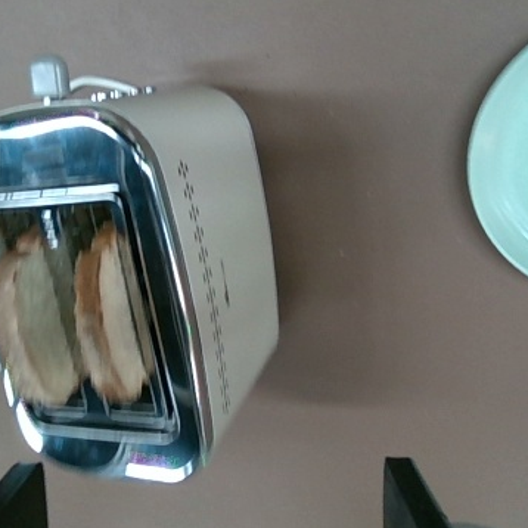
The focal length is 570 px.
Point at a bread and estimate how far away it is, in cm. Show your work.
Pixel: (106, 332)
Edges: (91, 247), (122, 402)
Size in pixels = sqrt((122 - 91)^2 + (402 - 247)^2) = 158 px
True size: about 9.2 cm
Depth = focal length * true size / size in pixels = 570 * 9.2 / 158 = 33.2 cm
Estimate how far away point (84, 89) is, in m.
0.499
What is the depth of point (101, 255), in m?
0.307
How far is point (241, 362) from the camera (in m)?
0.407
